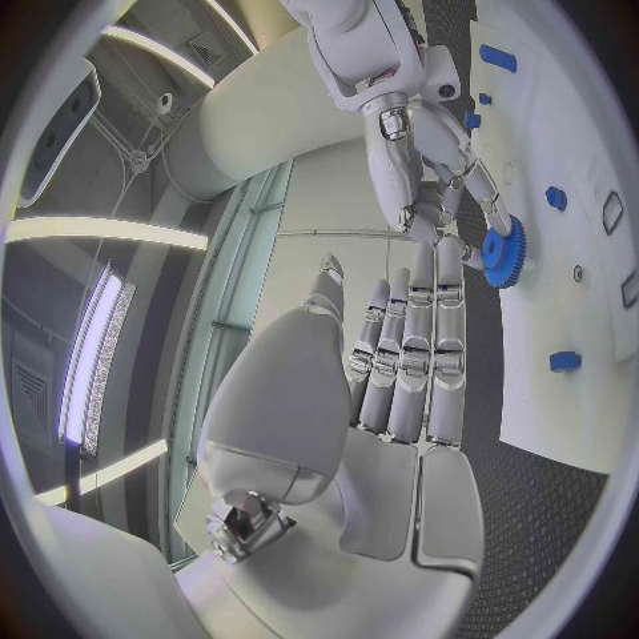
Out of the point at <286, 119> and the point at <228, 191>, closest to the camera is the point at <286, 119>.
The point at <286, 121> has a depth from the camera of 1.14m.
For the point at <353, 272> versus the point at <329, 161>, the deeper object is the point at <329, 161>.
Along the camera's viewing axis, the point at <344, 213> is 1.29m out.
